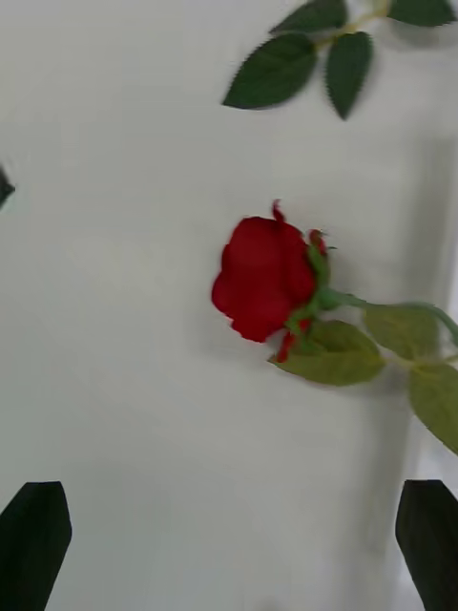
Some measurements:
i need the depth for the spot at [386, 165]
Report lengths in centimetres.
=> around 25.6 cm
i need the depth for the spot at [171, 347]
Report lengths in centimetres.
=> around 30.0 cm
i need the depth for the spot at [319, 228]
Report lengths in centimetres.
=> around 26.9 cm
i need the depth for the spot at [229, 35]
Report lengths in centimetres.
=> around 29.9 cm
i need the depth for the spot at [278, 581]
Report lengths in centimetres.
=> around 26.4 cm
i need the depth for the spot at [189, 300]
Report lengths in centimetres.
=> around 29.8 cm
